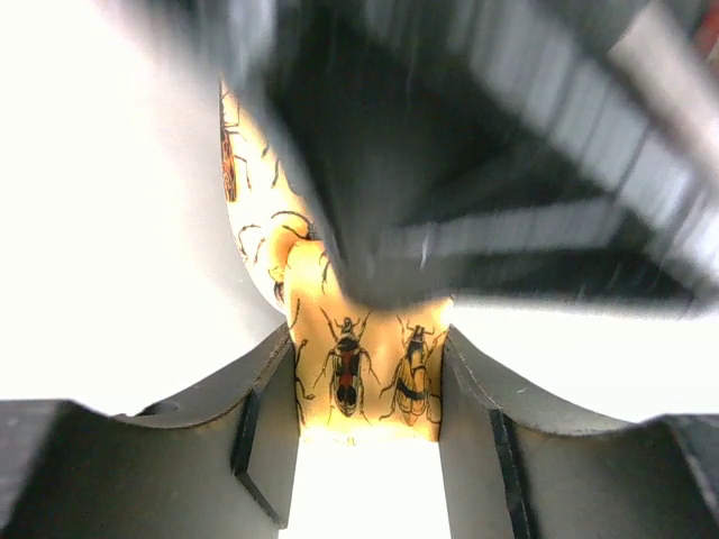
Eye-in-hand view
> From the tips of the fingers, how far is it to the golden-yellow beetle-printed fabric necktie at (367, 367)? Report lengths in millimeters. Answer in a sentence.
The straight-line distance between the gripper tips and the golden-yellow beetle-printed fabric necktie at (367, 367) is 31 mm.
